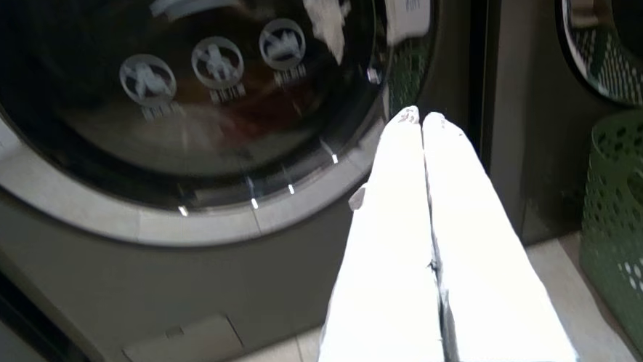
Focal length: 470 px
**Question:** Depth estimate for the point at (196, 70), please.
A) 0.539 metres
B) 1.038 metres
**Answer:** A

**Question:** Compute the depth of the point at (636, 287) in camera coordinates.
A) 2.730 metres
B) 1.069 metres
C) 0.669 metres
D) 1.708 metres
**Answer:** C

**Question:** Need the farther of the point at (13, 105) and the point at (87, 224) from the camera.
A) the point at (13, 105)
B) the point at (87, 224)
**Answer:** B

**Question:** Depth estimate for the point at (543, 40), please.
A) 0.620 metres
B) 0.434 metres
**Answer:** A

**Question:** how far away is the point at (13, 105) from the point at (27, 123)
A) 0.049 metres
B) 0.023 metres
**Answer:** B

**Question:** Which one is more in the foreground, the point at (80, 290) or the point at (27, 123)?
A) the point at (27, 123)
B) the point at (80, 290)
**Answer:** A

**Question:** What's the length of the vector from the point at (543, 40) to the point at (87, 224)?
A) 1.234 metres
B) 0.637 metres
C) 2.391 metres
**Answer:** B

